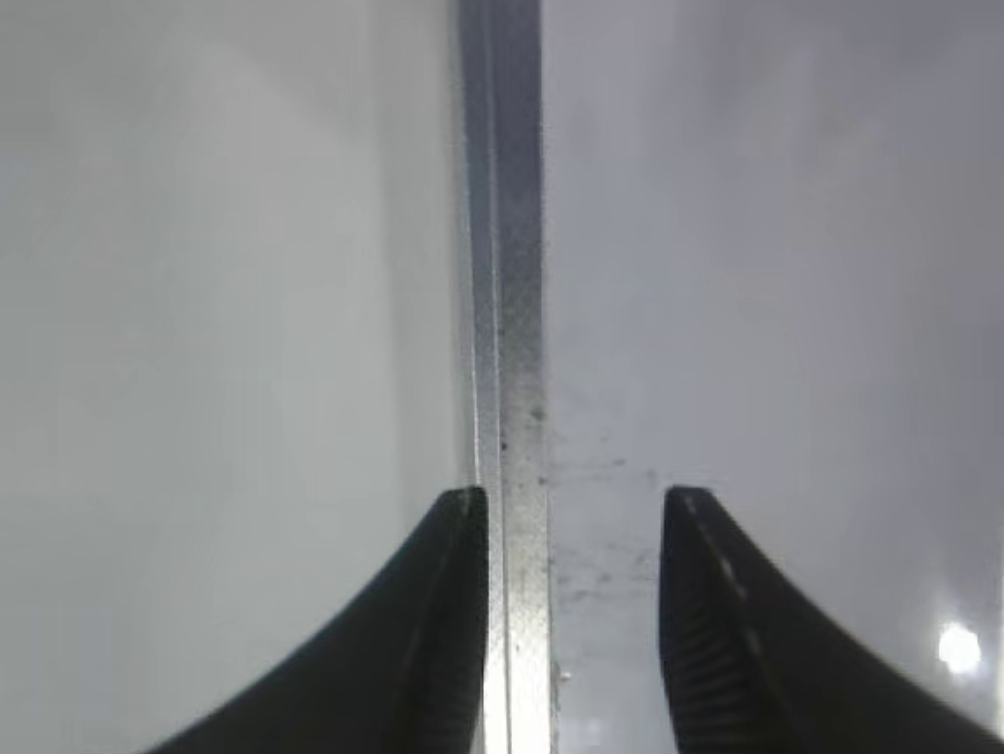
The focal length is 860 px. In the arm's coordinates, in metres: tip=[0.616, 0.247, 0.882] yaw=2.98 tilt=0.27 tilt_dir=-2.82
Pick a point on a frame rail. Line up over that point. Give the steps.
Frame rail: at (503, 283)
Going straight down, the gripper lands at: (491, 397)
Offset right in the image ≈ 0.003 m
Offset up in the image ≈ 0.027 m
Image right, in the arm's axes = (cos(yaw), sin(yaw)) = (cos(2.98), sin(2.98)) = (-0.987, 0.161)
Image up, in the arm's axes = (-sin(yaw), cos(yaw)) = (-0.161, -0.987)
Move = offset right × image right + offset up × image up = 0.003 × (-0.987, 0.161) + 0.027 × (-0.161, -0.987) = (-0.007, -0.026) m
New position = tip + move = (0.616, 0.247) + (-0.007, -0.026) = (0.609, 0.221) m
Distance to move = √((-0.007)² + (-0.026)²) = 0.027 m
Already lined up (within 0.02 m)? 0.027 ≥ 0.02, so no
